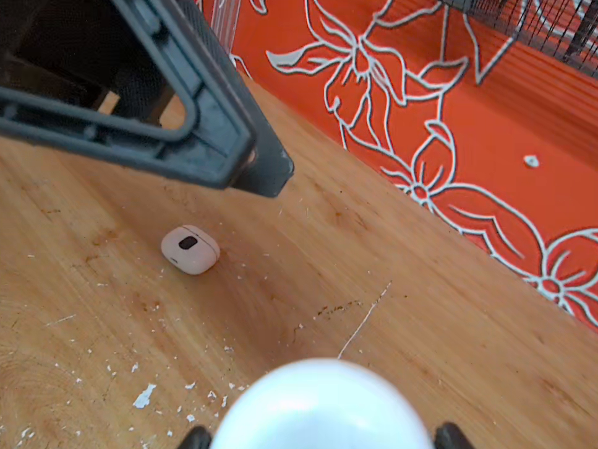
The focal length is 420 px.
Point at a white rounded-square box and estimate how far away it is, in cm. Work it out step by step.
Position in the image: (190, 250)
Opposite edges: (167, 232), (212, 266)
Span in the image = √((212 - 167)² + (266 - 232)²) = 56 px
Physical span ≈ 5.5 cm
Depth = focal length · physical span / span in the image = 420 · 5.5 / 56 = 41.2 cm
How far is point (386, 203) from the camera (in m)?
0.637
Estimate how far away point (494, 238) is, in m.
0.645
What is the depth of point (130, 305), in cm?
36.5
